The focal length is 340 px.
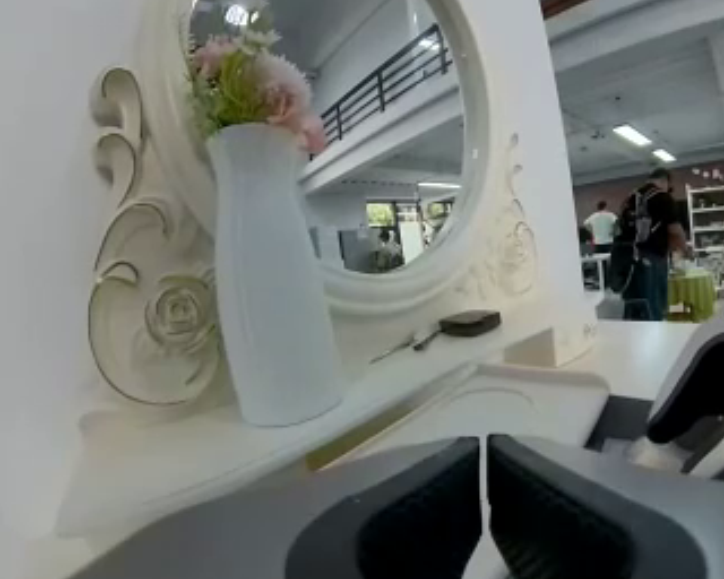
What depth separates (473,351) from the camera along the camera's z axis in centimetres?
37.2

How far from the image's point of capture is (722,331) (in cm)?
12.8

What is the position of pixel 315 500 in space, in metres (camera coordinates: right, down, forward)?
(-0.014, 0.050, 0.078)

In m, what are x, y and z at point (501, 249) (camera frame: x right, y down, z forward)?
(0.233, -0.069, 0.544)

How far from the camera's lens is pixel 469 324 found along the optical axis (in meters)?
0.419

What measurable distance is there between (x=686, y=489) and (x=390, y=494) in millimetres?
70

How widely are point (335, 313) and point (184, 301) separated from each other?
15.3 cm

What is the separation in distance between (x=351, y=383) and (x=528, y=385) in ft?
0.570

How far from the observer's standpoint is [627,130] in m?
3.056

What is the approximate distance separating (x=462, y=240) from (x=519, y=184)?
199 mm

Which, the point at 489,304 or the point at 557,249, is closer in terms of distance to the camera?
the point at 489,304

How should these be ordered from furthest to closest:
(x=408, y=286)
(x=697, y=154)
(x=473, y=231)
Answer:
1. (x=697, y=154)
2. (x=473, y=231)
3. (x=408, y=286)

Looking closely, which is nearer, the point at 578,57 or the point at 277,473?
the point at 277,473

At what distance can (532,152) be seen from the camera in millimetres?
613

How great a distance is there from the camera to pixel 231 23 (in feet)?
0.740

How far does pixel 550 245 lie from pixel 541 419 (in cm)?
53.7

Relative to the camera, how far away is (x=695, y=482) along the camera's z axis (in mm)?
46

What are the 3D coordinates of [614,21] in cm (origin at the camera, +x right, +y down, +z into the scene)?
(169.8, -207.4, 164.5)

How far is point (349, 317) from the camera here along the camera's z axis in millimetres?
399

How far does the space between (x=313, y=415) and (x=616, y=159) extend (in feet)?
16.142

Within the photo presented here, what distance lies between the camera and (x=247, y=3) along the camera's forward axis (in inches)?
8.60

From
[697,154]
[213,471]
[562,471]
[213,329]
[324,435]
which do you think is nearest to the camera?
[562,471]

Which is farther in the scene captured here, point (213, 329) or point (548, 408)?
point (213, 329)
